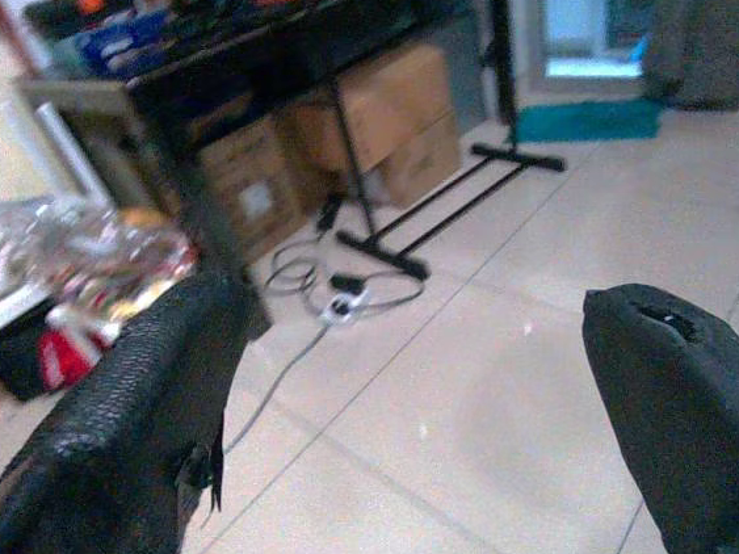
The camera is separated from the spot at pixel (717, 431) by 0.07 metres.
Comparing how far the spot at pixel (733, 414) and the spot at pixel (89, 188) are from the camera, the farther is the spot at pixel (89, 188).
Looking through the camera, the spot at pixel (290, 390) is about 1.21 metres away.
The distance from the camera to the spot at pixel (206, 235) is 1.21 metres.
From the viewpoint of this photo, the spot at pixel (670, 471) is 0.08 metres away.
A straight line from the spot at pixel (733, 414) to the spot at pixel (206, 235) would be 1.22 metres long.
